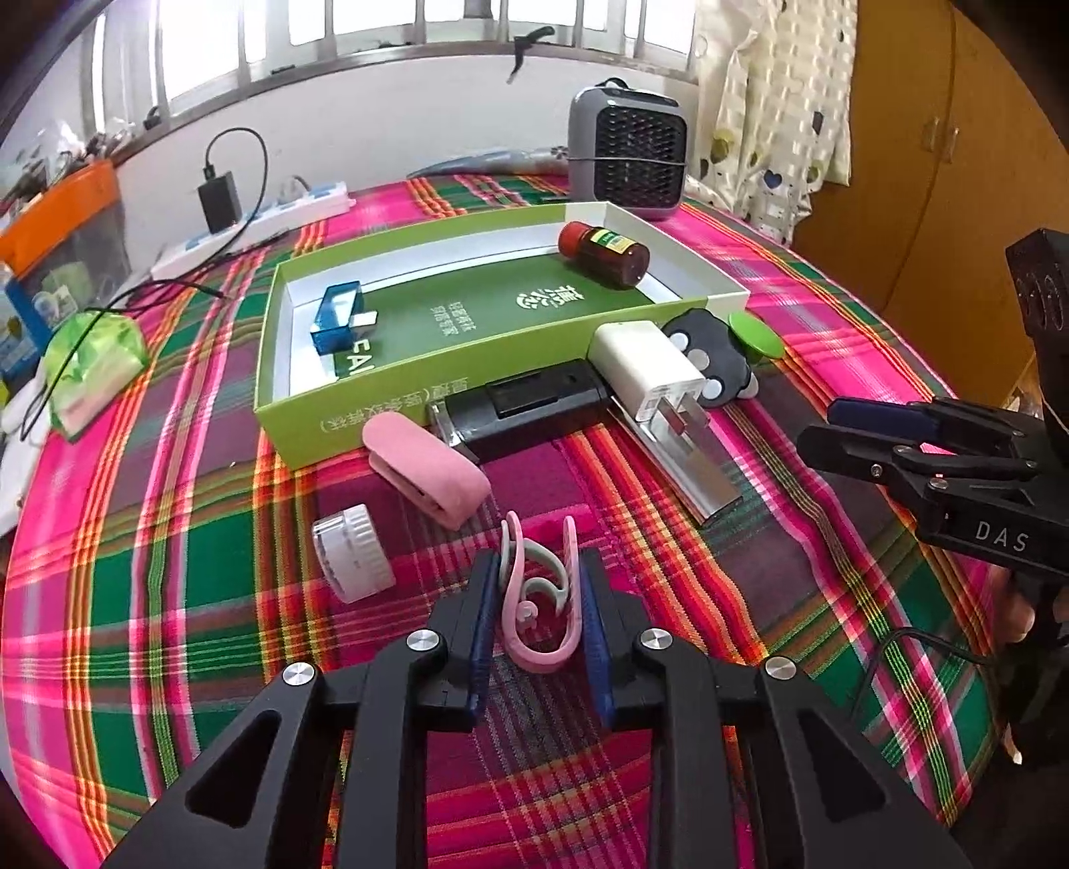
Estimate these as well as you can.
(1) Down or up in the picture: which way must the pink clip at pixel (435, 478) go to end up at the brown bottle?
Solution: up
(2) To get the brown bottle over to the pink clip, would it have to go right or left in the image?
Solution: left
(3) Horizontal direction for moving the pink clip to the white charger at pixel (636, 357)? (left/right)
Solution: right
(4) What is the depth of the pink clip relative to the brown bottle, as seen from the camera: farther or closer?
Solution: closer
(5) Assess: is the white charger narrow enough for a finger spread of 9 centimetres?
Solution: yes
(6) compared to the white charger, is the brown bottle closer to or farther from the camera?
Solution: farther
